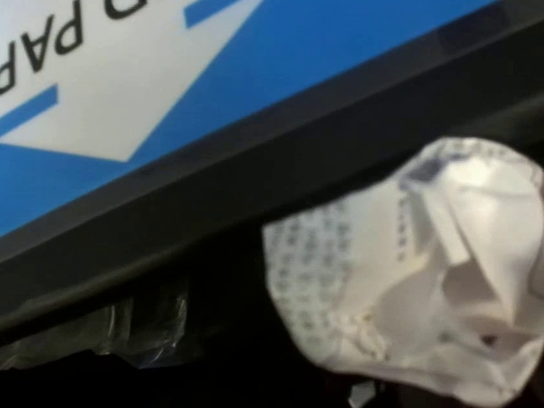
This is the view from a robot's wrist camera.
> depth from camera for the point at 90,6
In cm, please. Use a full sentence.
Seen from the camera, the point at 90,6 lies at a depth of 15.0cm.
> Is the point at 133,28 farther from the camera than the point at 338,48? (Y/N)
Y
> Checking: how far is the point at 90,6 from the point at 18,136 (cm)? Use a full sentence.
Between the point at 90,6 and the point at 18,136, the distance is 4.4cm.
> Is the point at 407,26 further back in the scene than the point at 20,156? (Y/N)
N
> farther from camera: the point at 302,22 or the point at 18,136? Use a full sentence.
Comparing how far the point at 302,22 and the point at 18,136 are from the camera, the farther is the point at 18,136.
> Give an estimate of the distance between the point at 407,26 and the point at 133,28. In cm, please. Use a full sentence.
Between the point at 407,26 and the point at 133,28, the distance is 7.8cm.
